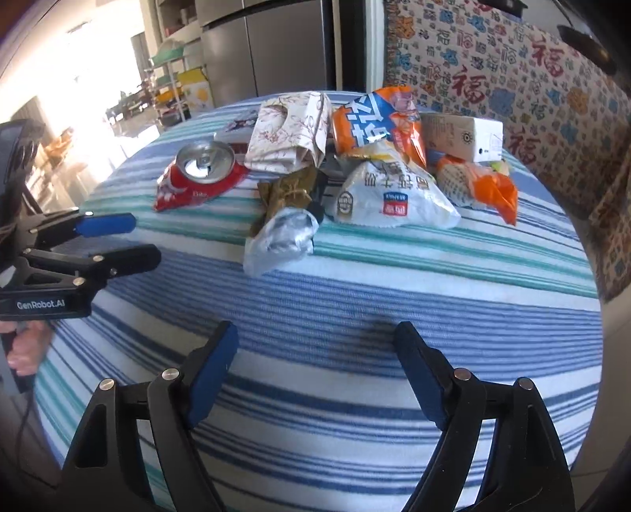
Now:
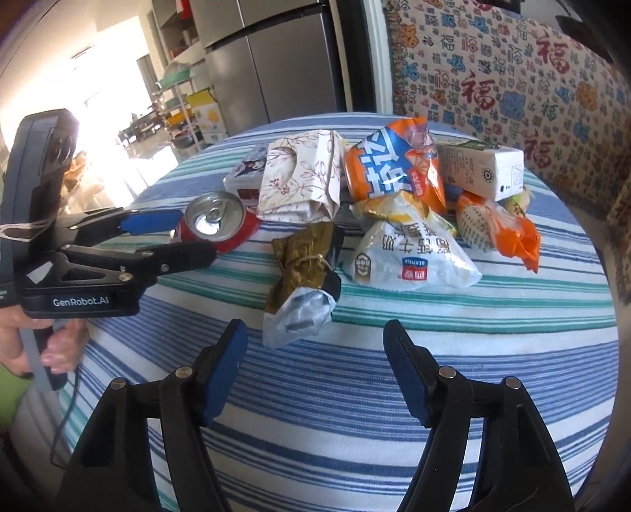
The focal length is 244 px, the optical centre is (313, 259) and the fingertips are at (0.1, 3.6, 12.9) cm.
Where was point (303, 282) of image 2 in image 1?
[287, 205]
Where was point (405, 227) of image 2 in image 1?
[386, 165]
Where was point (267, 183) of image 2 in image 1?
[257, 135]
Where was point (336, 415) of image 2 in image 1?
[316, 347]
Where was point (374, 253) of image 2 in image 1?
[356, 190]
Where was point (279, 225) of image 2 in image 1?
[265, 175]
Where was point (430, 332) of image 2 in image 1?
[411, 269]
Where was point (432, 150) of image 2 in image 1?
[415, 114]
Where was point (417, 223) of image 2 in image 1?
[397, 161]
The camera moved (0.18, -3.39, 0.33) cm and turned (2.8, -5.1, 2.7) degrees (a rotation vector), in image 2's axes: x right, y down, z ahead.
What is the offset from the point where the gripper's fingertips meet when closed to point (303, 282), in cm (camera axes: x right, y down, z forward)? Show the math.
Match in image 1: (287, 205)
Lens distortion: small
Corrected for the turn = (287, 205) rotated by (-2.8, 5.1, -2.7) degrees = (307, 218)
Parallax in y = 218 - 282 = -64 px
Pixels from centre = 218 - 259 = -41 px
Depth = (focal length * move down - pixels from centre * move ahead) / parallax = (244 * (-3.39) - (-41) * 0.33) / (-64) = (-827.16 - (-13.53)) / (-64) = -813.63 / (-64) = 12.7 cm
Right of the camera = (x - centre x) * depth / focal length = (303 - 313) * 12.7 / 244 = -0.5 cm
Down from the camera = (y - centre y) * depth / focal length = (282 - 259) * 12.7 / 244 = 1.2 cm
Offset = (right, down, depth) - fingertips = (-0.5, 1.2, 12.7) - (0.1, 3.6, 12.9) = (-0.6, -2.4, -0.2) cm
If I closed now, would that point be between the fingertips? no
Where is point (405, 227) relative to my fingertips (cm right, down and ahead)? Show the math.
Match in image 1: (386, 165)
Lens distortion: too large to triangulate
Depth by eye ~ 12.7 cm
Right of the camera ~ 5.1 cm
Down from the camera ~ -1.8 cm
Offset = (right, down, depth) - fingertips = (5.1, -1.8, 12.7) - (0.1, 3.6, 12.9) = (5.0, -5.4, -0.2) cm
If I closed now, would that point be between the fingertips? no
